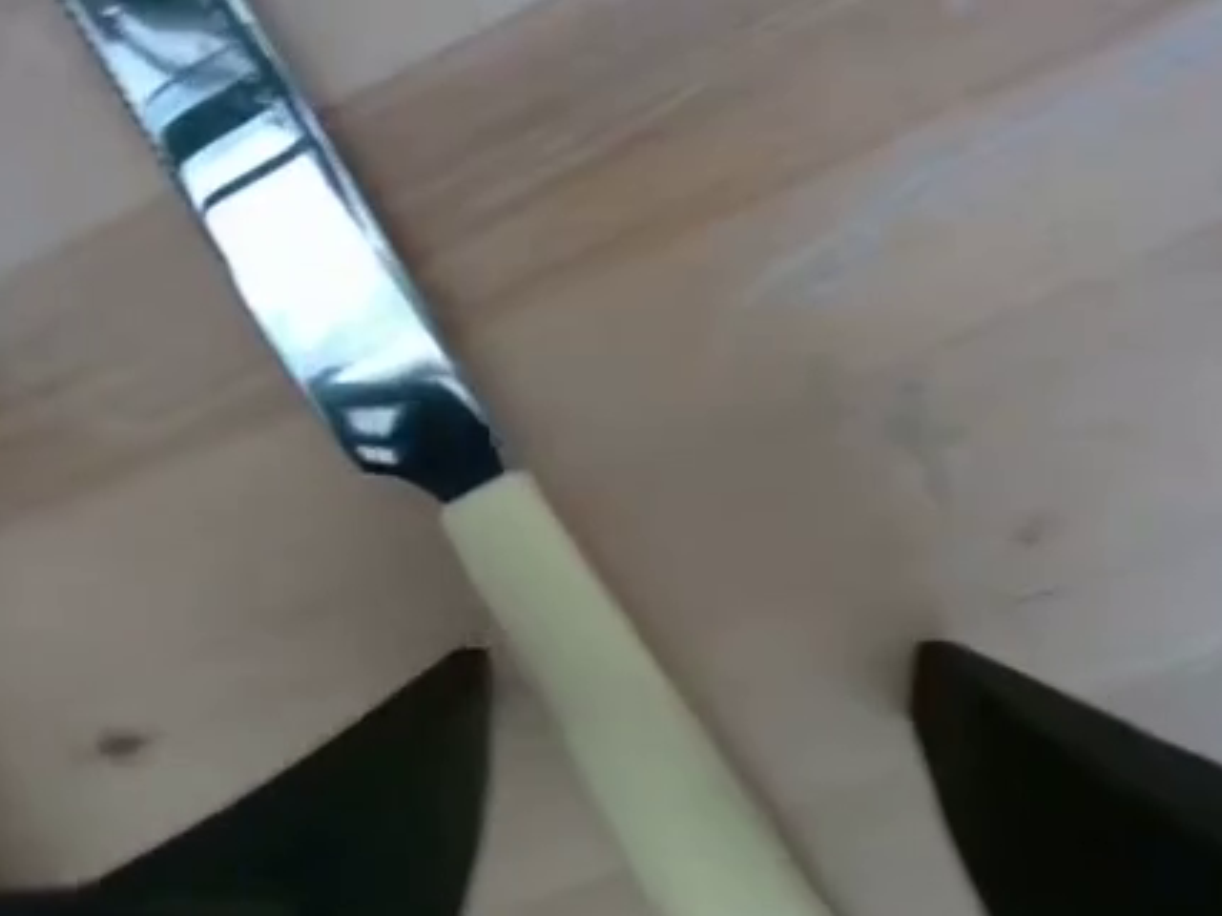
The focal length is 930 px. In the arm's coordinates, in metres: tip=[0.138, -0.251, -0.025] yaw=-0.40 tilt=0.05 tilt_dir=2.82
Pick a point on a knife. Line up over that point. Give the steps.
Knife: pixel (505, 562)
Where the gripper would land: (697, 674)
Error right in the picture: about -0.021 m
Error up in the picture: about 0.017 m
Picture right, in the arm's axes = (cos(yaw), sin(yaw)) = (cos(-0.40), sin(-0.40)) = (0.921, -0.389)
Picture up, in the arm's axes = (-sin(yaw), cos(yaw)) = (0.389, 0.921)
Move = error right * picture right + error up * picture up = -0.021 * (0.921, -0.389) + 0.017 * (0.389, 0.921) = (-0.013, 0.024) m
New position = tip + move = (0.138, -0.251) + (-0.013, 0.024) = (0.125, -0.227) m
Length of the move = sqrt((-0.013)^2 + 0.024^2) = 0.027 m
Lined up before the move (within 0.02 m)? 0.027 >= 0.02, so no
